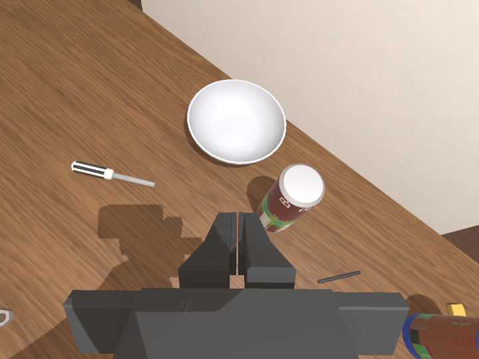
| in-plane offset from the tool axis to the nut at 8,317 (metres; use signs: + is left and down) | 0.268, 0.213 |
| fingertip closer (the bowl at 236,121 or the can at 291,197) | can |
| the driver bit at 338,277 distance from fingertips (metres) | 0.340 |
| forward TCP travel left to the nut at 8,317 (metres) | 0.128 |
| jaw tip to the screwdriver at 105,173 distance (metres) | 0.340 |
